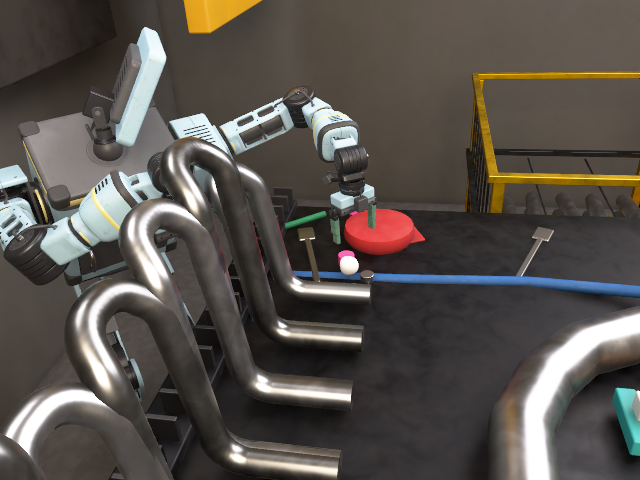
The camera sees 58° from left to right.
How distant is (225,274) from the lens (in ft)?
3.408

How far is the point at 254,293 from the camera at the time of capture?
123.1cm

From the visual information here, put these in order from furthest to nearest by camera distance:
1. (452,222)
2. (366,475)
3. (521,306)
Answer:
(452,222) > (521,306) > (366,475)

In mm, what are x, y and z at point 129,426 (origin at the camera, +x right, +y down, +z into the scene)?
(-243, 238, 741)

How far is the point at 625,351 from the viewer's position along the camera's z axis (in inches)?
44.94

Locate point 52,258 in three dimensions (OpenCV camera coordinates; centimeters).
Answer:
(-52.7, 3.6, 114.6)

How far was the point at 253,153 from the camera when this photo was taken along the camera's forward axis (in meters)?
3.610

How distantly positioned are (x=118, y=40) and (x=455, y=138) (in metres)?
1.875

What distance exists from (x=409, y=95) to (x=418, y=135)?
24.2 cm

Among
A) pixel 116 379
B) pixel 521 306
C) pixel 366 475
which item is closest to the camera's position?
pixel 116 379

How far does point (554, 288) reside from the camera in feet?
4.785

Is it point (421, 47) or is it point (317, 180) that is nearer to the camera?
point (421, 47)

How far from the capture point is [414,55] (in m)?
3.137

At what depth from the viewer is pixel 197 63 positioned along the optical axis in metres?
3.377

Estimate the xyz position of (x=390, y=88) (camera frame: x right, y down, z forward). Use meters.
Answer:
(0.394, -0.848, 3.252)

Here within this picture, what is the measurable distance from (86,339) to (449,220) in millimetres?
1286

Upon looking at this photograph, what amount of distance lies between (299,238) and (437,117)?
1.850 metres

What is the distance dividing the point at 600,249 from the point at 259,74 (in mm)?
2288

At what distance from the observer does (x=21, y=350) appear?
227.5 centimetres

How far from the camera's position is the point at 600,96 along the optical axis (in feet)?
10.091

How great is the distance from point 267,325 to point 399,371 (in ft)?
0.990

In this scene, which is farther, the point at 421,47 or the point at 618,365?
the point at 421,47

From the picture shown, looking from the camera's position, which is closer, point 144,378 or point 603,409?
point 603,409
